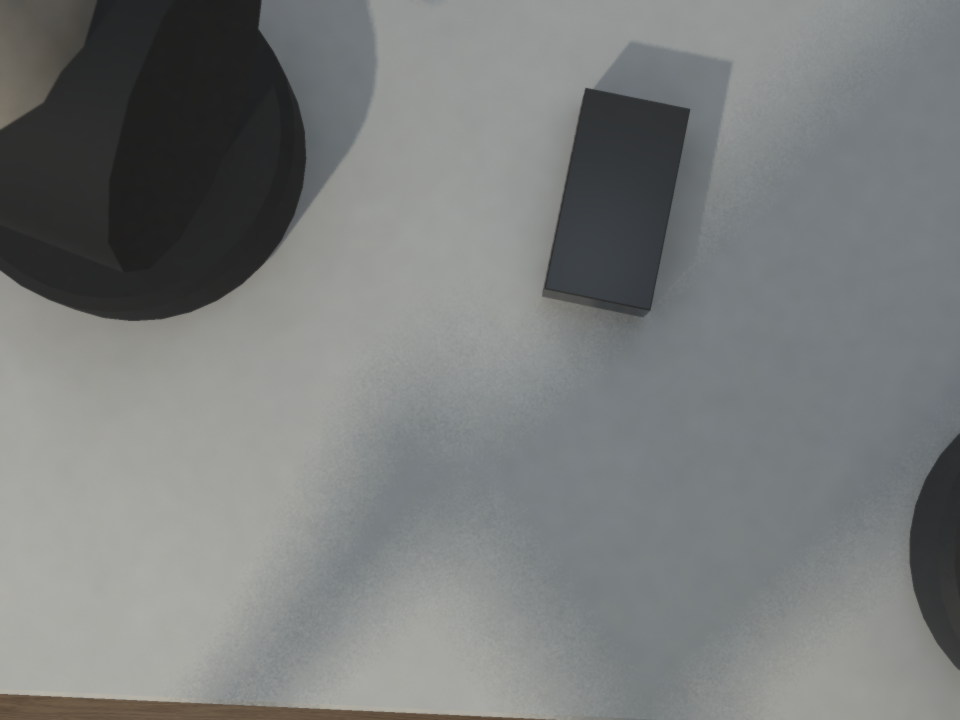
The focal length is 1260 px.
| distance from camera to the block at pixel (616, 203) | 42.7 centimetres |
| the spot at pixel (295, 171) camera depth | 42.6 centimetres |
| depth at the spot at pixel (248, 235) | 41.3 centimetres |
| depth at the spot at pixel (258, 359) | 44.4 centimetres |
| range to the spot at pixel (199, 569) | 43.8 centimetres |
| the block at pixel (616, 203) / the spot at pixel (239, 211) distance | 12.6 centimetres |
